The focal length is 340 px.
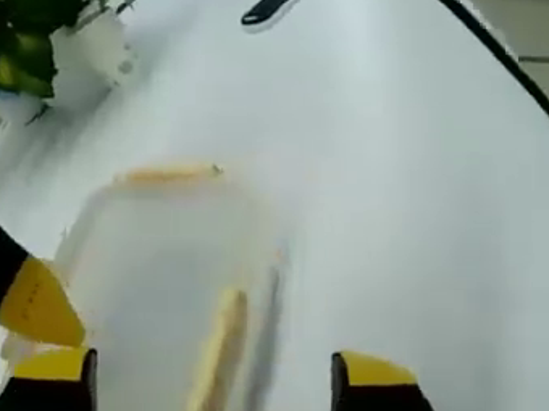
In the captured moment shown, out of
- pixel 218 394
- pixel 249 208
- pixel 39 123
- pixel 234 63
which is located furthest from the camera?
pixel 39 123

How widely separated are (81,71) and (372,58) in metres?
0.360

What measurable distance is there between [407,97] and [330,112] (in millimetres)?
68

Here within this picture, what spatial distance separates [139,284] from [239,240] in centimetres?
7.8

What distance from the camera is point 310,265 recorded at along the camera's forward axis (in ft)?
0.653

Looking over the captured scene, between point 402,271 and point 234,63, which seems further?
point 234,63

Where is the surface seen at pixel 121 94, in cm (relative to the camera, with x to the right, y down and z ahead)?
(-20.8, -15.6, 42.2)

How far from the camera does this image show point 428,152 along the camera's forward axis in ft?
0.728

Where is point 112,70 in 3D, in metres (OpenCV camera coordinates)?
(-0.206, -0.178, 0.382)

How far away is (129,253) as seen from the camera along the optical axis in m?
0.241

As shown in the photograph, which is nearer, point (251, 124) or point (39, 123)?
point (251, 124)

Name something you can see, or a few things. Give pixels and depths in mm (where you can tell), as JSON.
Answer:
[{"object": "side latch", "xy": [218, 353], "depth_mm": 175}, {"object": "white tabletop", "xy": [431, 166], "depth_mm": 215}, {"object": "clear plastic food container", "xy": [159, 279]}]

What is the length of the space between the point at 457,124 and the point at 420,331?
0.155 meters

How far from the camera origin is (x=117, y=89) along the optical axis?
0.438m

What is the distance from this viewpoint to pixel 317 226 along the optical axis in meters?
0.214

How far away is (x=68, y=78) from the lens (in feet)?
1.231

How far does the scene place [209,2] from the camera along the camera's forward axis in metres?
0.564

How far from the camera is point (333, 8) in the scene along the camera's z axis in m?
0.396
